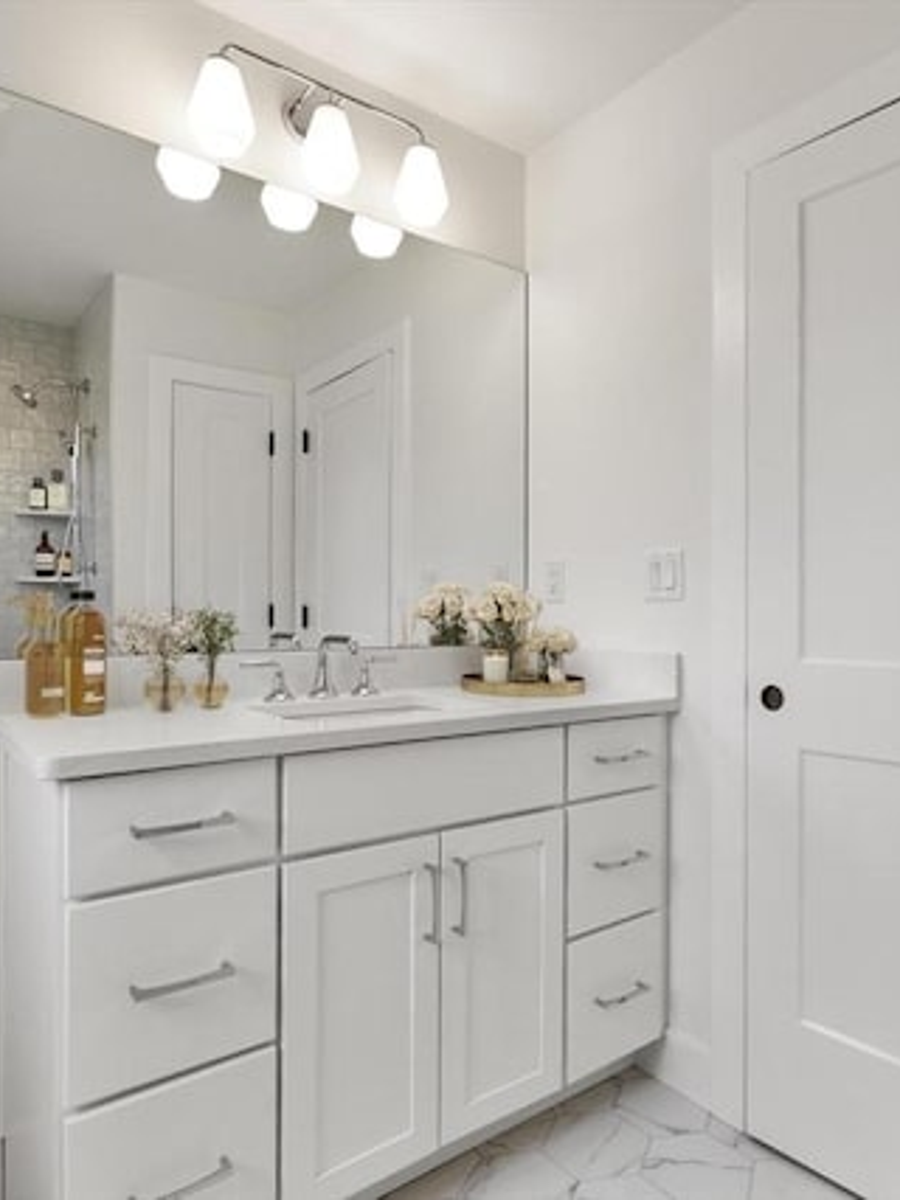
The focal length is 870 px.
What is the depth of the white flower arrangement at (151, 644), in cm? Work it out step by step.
Edges: (114, 639), (189, 639)
Actual span ≈ 15.1 cm
Span in pixels = 189 - 114 = 75 px
Distance from the camera = focal length · actual span / span in pixels = 870 · 15.1 / 75 = 175.2 cm
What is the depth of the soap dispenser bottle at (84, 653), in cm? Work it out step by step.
Edges: (80, 591), (89, 715)
Actual span ≈ 22.7 cm
Span in pixels = √((89 - 80)² + (715 - 591)²) = 124 px
Distance from the camera = focal length · actual span / span in pixels = 870 · 22.7 / 124 = 159.3 cm
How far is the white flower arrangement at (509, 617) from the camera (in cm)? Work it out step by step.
Edges: (467, 611), (541, 611)
Actual span ≈ 18.3 cm
Span in pixels = 541 - 467 = 74 px
Distance from the camera = focal length · actual span / span in pixels = 870 · 18.3 / 74 = 215.1 cm
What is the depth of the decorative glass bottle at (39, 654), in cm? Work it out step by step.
Edges: (39, 592), (44, 717)
Actual span ≈ 22.6 cm
Span in pixels = √((44 - 39)² + (717 - 592)²) = 125 px
Distance from the camera = focal length · actual span / span in pixels = 870 · 22.6 / 125 = 157.3 cm
